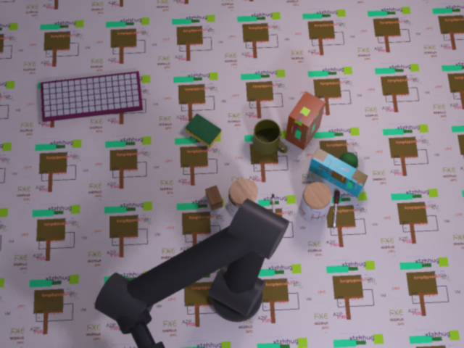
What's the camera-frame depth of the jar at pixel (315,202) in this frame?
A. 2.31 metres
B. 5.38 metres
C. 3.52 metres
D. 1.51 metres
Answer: A
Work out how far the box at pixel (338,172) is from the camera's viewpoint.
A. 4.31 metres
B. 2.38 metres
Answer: B
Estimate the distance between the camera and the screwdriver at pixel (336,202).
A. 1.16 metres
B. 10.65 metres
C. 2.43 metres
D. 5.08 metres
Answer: C
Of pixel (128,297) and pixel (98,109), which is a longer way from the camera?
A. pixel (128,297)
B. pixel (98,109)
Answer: B
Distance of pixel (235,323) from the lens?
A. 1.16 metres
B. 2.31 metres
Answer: B
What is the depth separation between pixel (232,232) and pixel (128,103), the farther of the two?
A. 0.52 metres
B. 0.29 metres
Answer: A
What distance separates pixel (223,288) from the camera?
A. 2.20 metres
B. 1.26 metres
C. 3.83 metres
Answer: A
